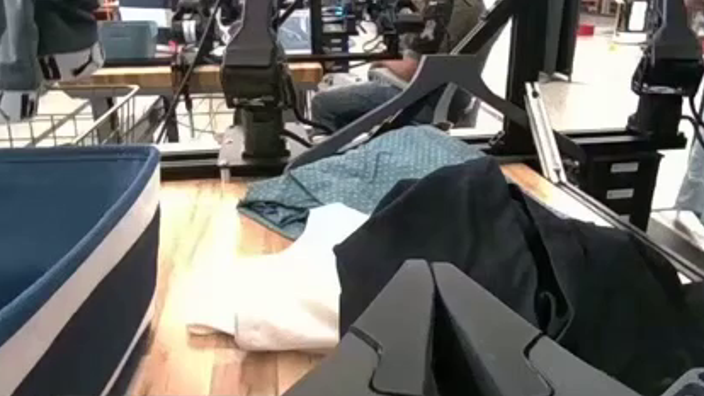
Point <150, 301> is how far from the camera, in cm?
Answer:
46.1 centimetres
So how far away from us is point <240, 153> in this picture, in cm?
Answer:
85.1 centimetres
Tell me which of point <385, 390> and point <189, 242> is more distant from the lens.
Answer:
point <189, 242>
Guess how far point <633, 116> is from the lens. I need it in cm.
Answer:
100.7 centimetres
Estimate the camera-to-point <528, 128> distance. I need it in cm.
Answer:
91.5 centimetres
